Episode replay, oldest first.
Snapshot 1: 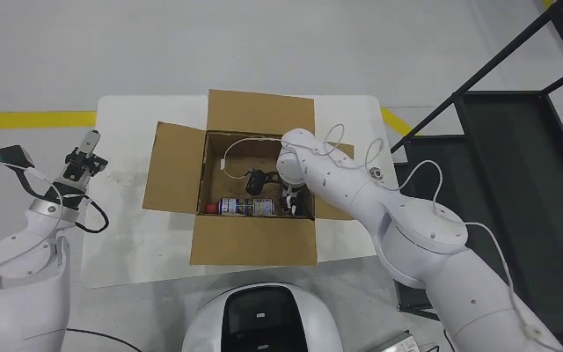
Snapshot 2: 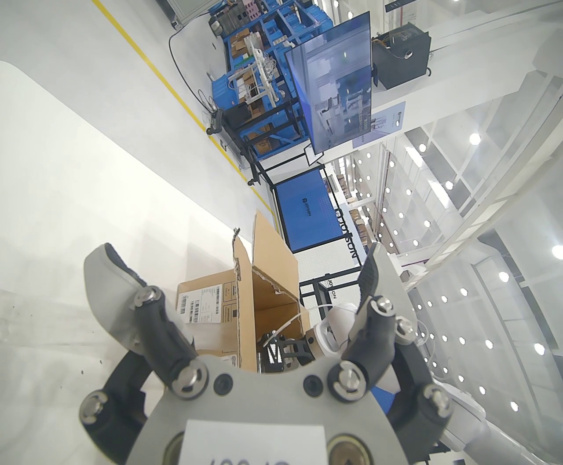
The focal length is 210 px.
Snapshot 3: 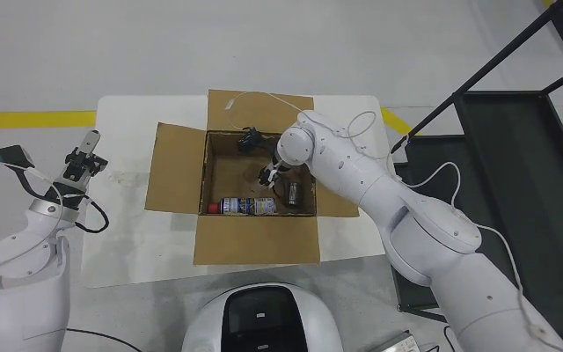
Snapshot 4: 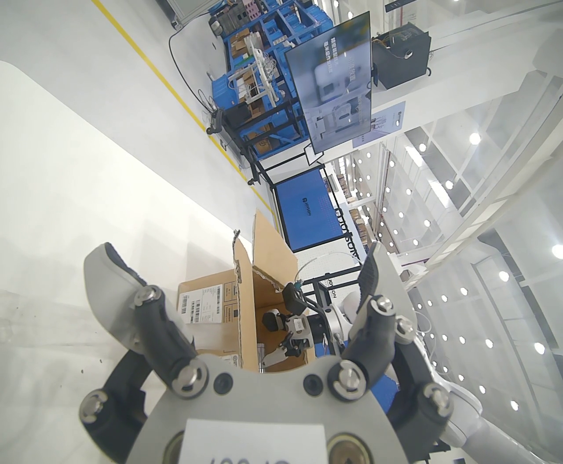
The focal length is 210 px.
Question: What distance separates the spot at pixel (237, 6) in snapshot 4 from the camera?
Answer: The spot at pixel (237, 6) in snapshot 4 sits 3.77 metres from the camera.

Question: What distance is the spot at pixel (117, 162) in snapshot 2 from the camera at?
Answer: The distance from the camera to the spot at pixel (117, 162) in snapshot 2 comes out to 0.36 metres.

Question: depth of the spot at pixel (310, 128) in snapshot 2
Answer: The range from the camera to the spot at pixel (310, 128) in snapshot 2 is 2.62 metres.

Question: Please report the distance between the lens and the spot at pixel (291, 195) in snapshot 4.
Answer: The camera is separated from the spot at pixel (291, 195) in snapshot 4 by 4.02 metres.

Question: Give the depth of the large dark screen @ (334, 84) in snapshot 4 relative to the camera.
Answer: The image puts the large dark screen @ (334, 84) in snapshot 4 at a depth of 2.19 metres.

